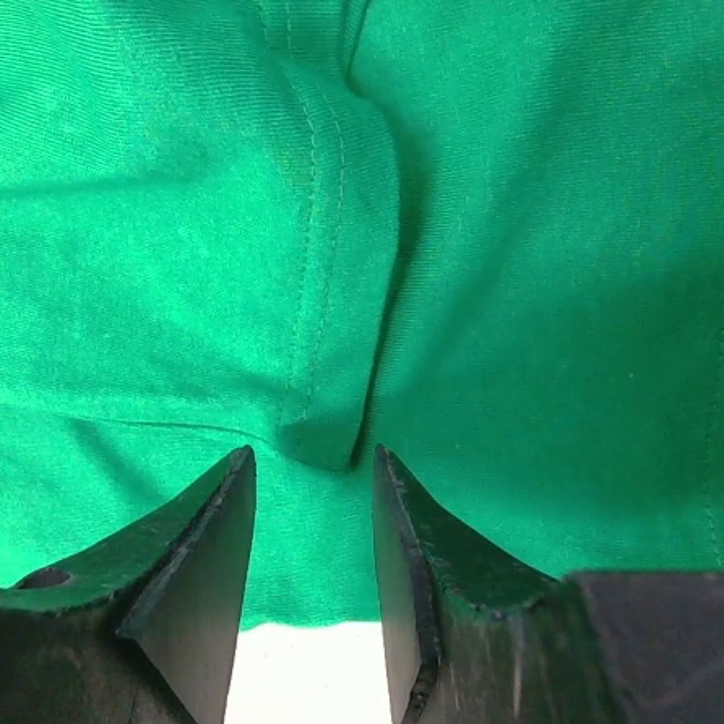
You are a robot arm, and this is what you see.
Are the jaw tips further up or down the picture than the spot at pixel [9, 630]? Up.
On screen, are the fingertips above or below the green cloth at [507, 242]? Below.
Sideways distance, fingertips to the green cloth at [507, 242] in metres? 0.043 m right.
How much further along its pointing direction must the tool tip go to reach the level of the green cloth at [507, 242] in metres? 0.034 m.
